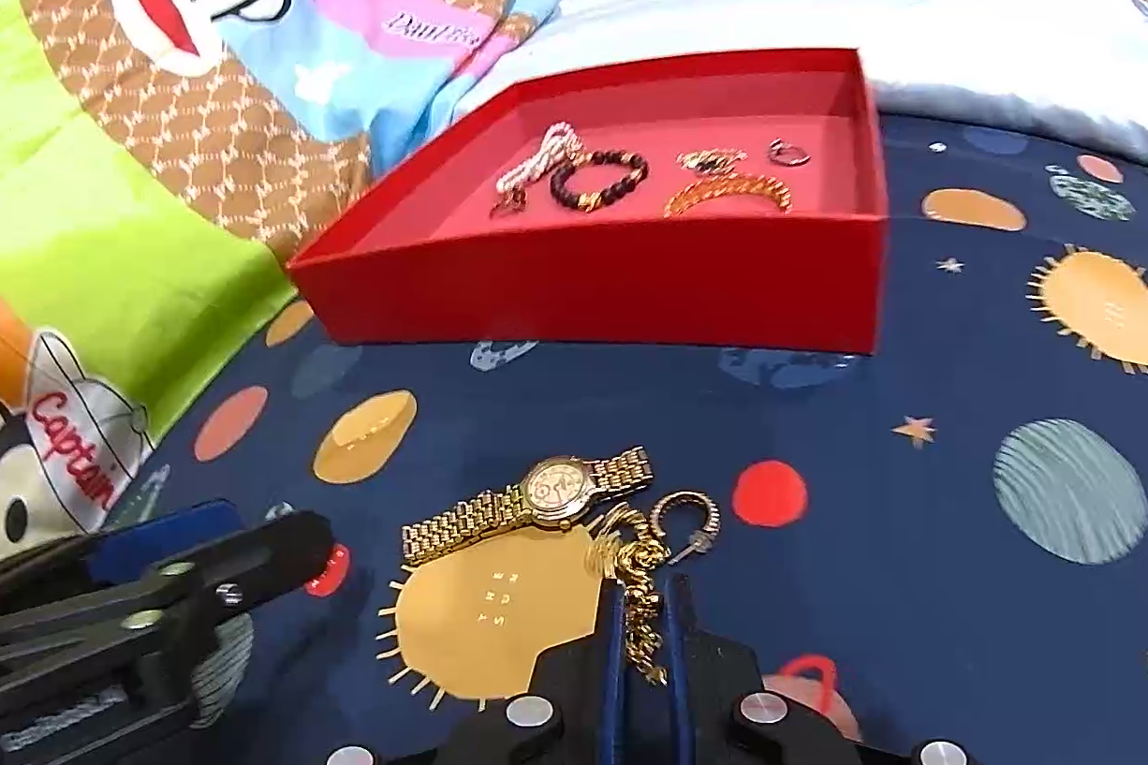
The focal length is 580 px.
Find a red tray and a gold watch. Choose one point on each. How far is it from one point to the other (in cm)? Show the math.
Red tray: at (419, 263), depth ≈ 19.3 cm
Gold watch: at (560, 487), depth ≈ 16.2 cm
Offset in the image plane ≈ 9.8 cm
Depth offset = 19.3 - 16.2 = 3.1 cm
Distance = √(offset in the image plane² + depth offset²) = √(9.8² + 3.1²) = 10.3 cm
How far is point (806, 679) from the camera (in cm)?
11.8
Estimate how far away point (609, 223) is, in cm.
15.9
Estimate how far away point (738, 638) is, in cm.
12.8
